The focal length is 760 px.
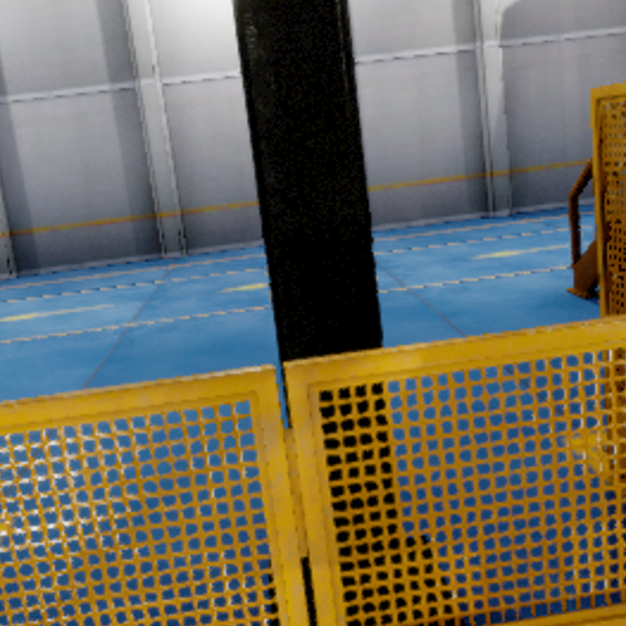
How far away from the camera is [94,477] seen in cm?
551

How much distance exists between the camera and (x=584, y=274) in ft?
29.8

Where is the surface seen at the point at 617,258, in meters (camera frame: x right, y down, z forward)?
(1.66, -0.30, 4.13)

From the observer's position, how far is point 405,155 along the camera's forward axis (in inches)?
720

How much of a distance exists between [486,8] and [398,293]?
33.1 ft

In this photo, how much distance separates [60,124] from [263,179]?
52.5 ft

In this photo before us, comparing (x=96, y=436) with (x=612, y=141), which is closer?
(x=96, y=436)

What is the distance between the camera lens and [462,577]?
3717 mm

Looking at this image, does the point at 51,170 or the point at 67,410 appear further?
the point at 51,170

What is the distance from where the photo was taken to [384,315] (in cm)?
946

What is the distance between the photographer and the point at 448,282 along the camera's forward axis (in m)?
11.1

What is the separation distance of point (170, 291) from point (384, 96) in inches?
311

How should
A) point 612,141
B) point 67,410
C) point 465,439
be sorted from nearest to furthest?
point 67,410
point 612,141
point 465,439

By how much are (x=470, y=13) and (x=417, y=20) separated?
126 centimetres

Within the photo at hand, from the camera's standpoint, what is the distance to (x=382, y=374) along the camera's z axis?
225cm

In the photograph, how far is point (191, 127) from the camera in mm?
17757

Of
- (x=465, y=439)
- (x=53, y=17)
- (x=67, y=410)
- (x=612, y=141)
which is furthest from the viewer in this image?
(x=53, y=17)

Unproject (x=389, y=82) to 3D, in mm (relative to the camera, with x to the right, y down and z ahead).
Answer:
(1809, -5501, 17912)

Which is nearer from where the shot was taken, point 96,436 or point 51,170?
point 96,436

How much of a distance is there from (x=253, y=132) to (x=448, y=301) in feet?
23.4

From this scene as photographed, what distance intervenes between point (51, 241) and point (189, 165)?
373cm

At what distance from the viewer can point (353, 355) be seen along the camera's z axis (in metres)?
2.23

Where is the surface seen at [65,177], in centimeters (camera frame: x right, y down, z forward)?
(-578, -319, 1777)
